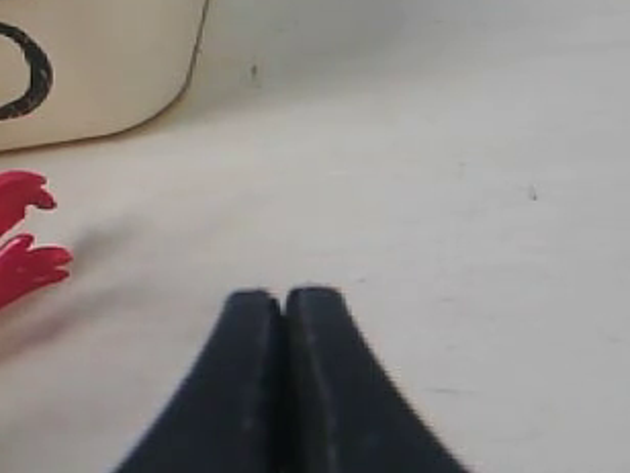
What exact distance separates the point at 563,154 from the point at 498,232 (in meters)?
0.054

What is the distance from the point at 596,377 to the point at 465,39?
0.224 m

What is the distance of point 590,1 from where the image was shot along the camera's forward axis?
515 mm

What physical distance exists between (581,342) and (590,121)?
0.414 ft

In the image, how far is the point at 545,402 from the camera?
336mm

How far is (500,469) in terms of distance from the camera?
321 millimetres

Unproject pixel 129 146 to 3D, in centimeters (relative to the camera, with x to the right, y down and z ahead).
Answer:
(-9.1, -4.4, 49.4)

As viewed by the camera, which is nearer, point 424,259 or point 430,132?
point 424,259

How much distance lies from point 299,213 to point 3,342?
12.9 centimetres

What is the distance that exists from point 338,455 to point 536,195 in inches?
13.36

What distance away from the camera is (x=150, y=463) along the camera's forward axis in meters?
0.083

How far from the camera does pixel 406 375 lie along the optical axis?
354mm

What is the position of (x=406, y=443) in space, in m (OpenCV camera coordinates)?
(0.007, 0.017, 0.086)

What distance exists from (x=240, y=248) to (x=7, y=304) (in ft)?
0.308

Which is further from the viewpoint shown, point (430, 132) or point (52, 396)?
point (430, 132)

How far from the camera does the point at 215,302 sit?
399mm

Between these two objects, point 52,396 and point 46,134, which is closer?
point 52,396

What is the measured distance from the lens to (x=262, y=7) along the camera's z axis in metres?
0.579

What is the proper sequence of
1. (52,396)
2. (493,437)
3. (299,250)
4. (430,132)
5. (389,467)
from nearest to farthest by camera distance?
(389,467), (493,437), (52,396), (299,250), (430,132)

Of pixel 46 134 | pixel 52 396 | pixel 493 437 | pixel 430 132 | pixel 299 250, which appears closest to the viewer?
pixel 493 437

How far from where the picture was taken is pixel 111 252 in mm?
434

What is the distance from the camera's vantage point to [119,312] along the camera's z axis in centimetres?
40.5

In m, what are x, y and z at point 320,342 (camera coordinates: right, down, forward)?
(0.000, 0.010, 0.103)
